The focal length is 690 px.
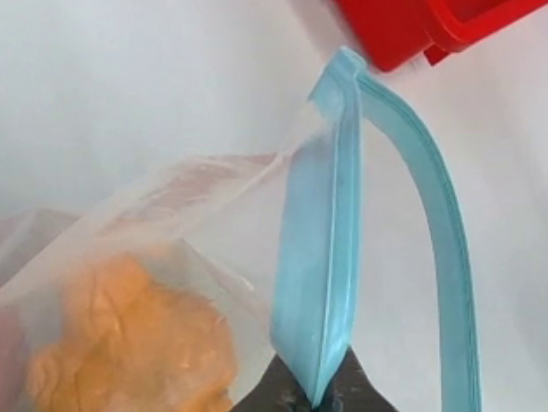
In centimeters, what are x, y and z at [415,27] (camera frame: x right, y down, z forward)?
(8.6, -10.8, 41.6)

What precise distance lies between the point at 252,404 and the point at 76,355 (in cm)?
16.9

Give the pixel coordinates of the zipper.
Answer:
[321,234]

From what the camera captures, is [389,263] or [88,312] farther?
[389,263]

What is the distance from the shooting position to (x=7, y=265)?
0.294 meters

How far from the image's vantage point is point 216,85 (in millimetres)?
395

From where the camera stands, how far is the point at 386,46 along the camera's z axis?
0.442 meters

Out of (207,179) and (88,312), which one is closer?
(88,312)

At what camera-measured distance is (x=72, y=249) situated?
0.302 m

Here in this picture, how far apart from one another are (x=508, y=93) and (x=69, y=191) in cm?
35.3

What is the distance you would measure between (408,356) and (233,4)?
0.236 m

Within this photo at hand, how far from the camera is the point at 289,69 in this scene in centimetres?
42.5

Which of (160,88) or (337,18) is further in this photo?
(337,18)

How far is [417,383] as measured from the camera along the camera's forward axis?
0.402 metres

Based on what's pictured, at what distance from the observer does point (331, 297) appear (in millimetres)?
115

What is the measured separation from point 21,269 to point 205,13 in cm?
19.1

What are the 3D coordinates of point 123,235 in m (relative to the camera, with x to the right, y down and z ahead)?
(-0.068, 0.014, 0.319)

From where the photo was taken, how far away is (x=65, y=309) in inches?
10.41
